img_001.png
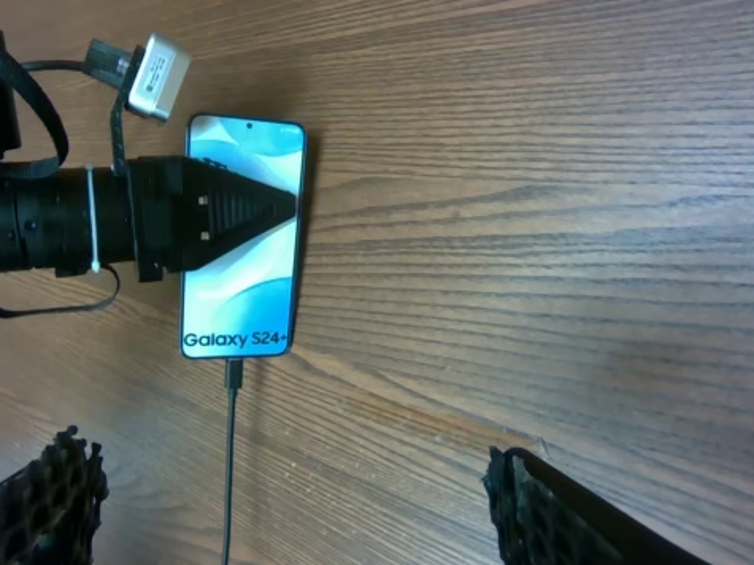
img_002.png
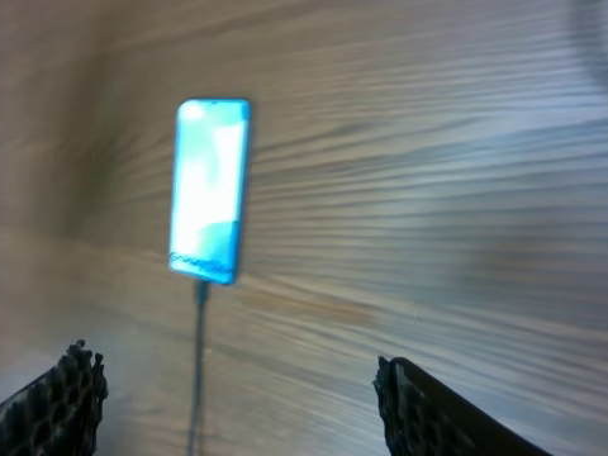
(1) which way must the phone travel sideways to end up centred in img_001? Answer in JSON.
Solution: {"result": "right"}
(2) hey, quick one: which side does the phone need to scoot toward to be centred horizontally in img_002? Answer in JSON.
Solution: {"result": "right"}
